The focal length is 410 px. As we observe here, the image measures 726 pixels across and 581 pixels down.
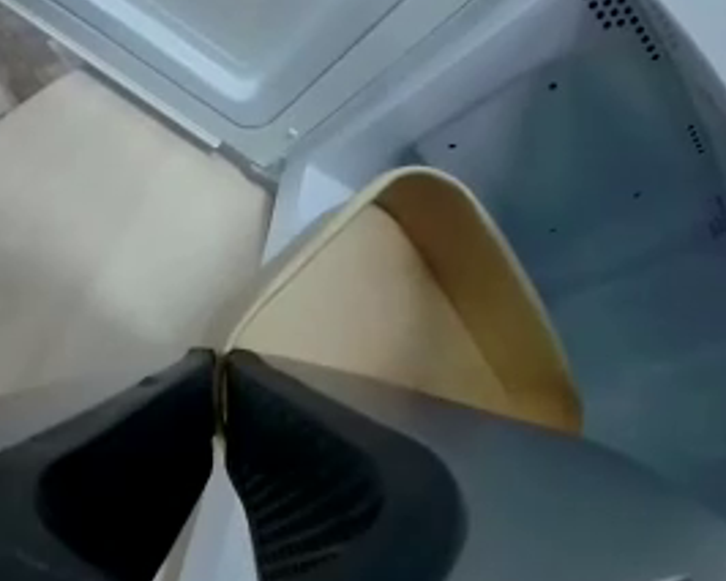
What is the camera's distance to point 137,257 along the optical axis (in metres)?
0.195

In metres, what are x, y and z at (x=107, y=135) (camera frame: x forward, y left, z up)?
(0.189, 0.141, 0.082)

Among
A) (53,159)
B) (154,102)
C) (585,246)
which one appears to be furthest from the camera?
(585,246)

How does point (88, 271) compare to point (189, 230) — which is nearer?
point (88, 271)

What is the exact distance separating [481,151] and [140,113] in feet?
0.682

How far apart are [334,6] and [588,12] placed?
4.04 inches

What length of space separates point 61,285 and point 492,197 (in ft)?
0.850

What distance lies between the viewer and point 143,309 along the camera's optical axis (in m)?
0.195

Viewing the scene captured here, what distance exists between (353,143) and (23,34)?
1.140 meters

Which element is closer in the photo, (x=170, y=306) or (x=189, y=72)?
(x=189, y=72)

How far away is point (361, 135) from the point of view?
210 millimetres

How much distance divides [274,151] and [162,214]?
0.249ft

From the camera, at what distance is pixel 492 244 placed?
16.8cm

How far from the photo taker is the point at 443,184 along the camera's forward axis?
150mm

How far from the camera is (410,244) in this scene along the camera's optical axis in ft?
0.566

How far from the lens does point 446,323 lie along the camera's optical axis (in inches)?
7.50

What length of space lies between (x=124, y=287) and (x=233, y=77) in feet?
0.414

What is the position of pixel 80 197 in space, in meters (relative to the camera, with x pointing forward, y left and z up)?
(0.175, 0.143, 0.041)

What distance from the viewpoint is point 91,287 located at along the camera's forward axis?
0.177 metres

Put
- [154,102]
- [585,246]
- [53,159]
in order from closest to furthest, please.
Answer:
[53,159]
[154,102]
[585,246]

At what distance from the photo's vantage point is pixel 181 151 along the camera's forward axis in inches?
8.72

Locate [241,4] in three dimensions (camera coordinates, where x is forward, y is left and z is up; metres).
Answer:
(0.151, 0.049, 0.129)

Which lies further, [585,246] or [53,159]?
[585,246]
